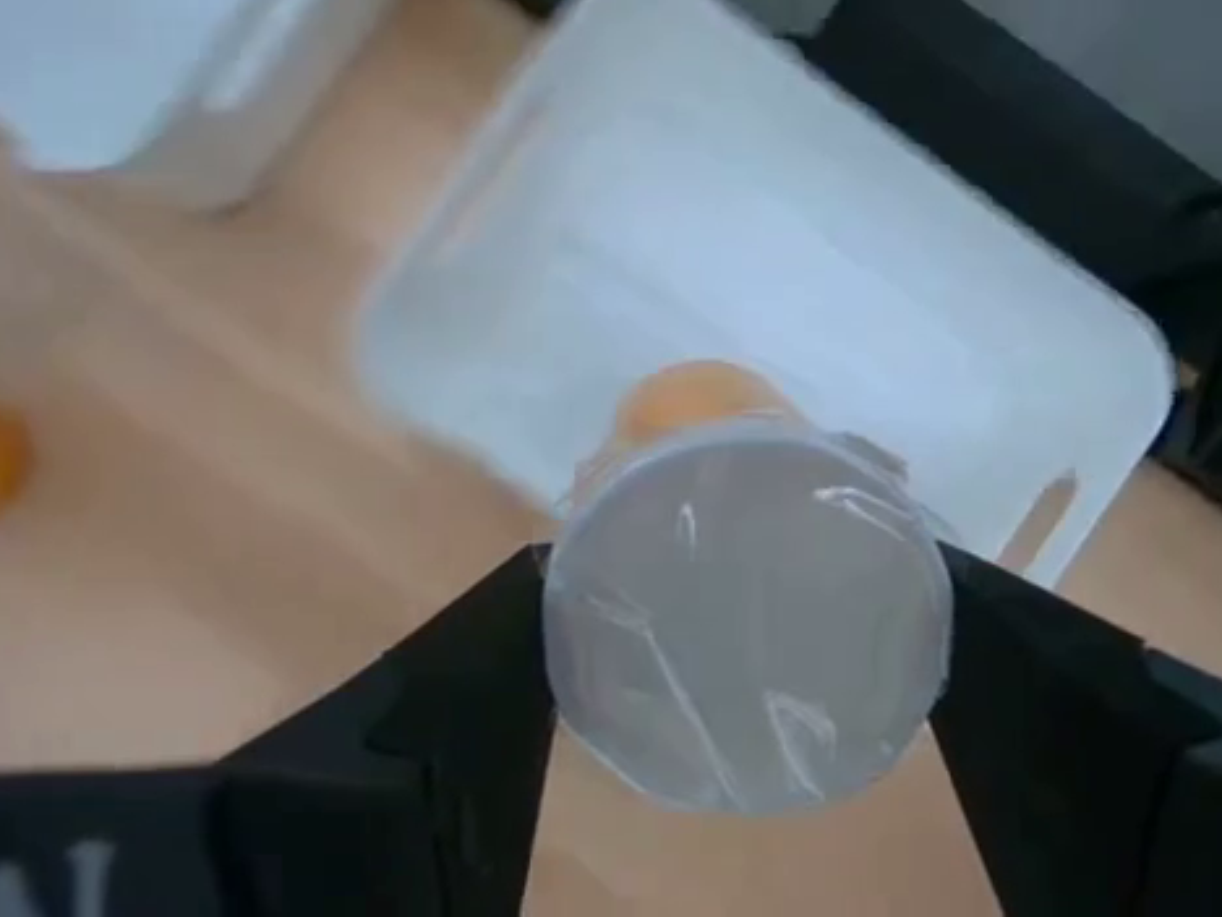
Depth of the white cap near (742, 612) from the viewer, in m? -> 0.090 m
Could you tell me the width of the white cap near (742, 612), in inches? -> 1.7 in
